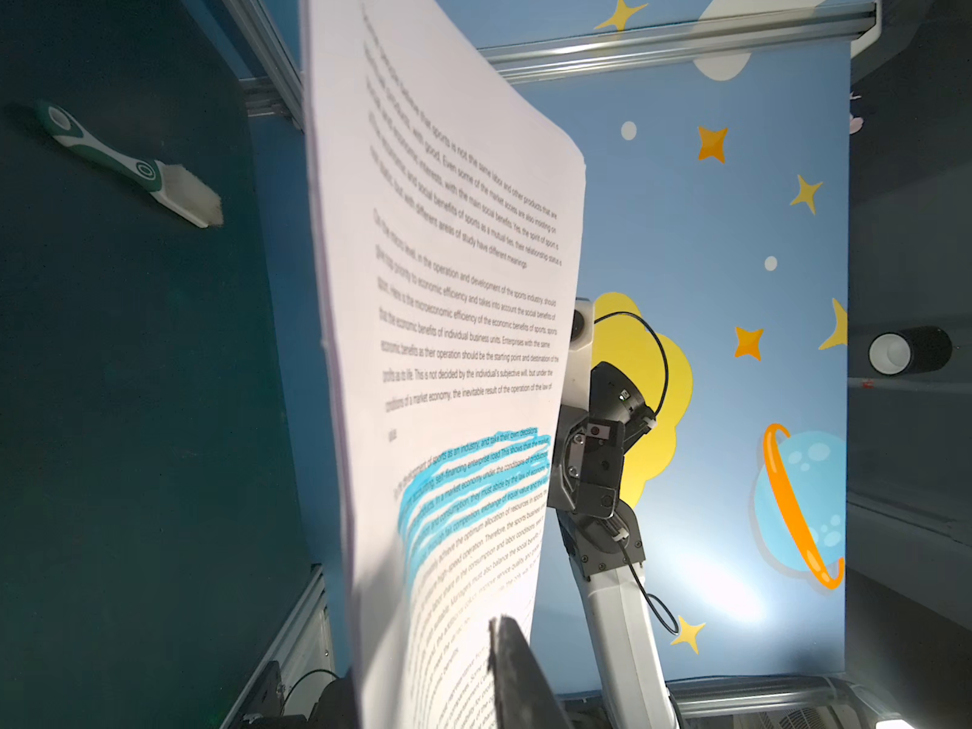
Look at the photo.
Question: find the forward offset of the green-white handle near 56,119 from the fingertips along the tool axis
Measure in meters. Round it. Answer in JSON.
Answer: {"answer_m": 0.26}

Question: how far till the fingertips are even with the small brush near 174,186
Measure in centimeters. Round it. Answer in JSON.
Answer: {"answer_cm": 35}

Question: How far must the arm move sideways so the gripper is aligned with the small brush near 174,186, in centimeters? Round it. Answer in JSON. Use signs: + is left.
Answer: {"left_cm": 24}

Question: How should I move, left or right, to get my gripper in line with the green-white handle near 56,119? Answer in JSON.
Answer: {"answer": "left"}

